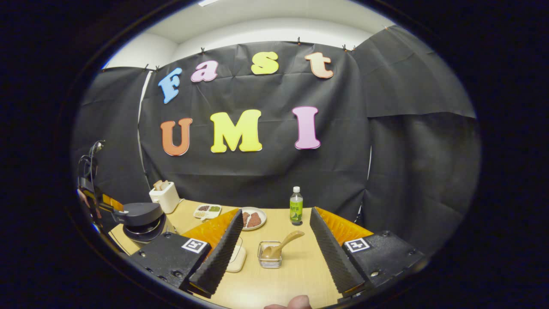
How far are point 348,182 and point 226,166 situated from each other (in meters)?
0.873

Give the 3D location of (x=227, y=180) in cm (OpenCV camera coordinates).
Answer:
(-33.3, 18.1, 90.7)

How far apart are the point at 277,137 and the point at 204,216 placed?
2.348 feet

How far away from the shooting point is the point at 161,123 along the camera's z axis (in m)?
0.790

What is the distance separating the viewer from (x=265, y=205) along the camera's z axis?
3.070 ft

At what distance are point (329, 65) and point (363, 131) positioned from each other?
25.40 inches

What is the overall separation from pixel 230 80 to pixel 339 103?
31.91 inches

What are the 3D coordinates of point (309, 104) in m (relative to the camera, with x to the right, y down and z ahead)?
(0.232, -0.402, 0.855)

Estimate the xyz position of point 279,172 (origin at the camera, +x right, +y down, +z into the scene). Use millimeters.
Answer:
(23, 111, 907)

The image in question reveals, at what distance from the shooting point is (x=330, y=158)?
883 millimetres

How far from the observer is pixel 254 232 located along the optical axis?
558 millimetres

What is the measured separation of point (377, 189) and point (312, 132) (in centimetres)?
65.0

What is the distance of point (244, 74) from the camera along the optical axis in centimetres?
82.1

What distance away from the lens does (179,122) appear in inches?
32.17

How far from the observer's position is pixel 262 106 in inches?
34.42

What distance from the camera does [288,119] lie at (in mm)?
876

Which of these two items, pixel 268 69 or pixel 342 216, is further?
pixel 342 216

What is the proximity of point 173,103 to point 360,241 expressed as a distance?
4.088ft

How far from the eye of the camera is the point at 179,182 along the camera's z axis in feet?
2.897
